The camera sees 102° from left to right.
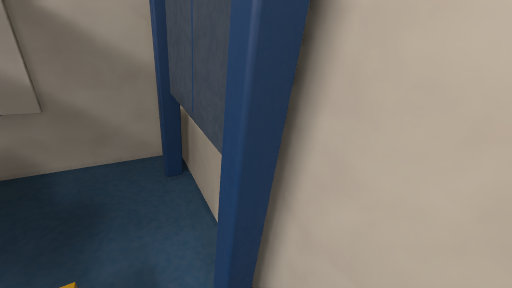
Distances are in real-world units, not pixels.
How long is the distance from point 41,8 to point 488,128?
245.7 cm

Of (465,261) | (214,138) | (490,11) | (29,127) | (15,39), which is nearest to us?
(490,11)

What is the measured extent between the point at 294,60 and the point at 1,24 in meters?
2.11

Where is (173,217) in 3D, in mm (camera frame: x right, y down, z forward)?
(-675, 602, 1717)

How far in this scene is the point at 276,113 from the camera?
0.64 metres

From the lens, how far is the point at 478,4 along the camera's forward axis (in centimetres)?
35.2

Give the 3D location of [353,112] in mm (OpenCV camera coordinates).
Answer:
(265, -86, 571)

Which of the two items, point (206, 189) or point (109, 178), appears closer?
point (206, 189)

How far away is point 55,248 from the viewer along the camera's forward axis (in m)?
1.38

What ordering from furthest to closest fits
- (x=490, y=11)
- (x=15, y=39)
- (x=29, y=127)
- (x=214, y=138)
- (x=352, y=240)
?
(x=29, y=127)
(x=15, y=39)
(x=214, y=138)
(x=352, y=240)
(x=490, y=11)

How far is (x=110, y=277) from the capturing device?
1.26 m

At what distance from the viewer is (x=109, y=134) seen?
2111 millimetres

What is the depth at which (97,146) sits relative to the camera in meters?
2.10

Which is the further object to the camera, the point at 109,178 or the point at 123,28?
the point at 109,178

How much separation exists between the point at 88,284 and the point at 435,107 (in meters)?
1.79

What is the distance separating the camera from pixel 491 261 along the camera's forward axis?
0.38 metres

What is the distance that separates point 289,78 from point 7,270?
6.276 feet

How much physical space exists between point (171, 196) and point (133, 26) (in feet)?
5.04

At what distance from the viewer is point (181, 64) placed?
1153mm

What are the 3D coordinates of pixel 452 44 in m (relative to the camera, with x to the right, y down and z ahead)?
(0.362, -0.183, 0.386)

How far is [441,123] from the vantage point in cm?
41.6

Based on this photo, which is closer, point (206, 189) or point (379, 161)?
point (379, 161)

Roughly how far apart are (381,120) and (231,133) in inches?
16.25
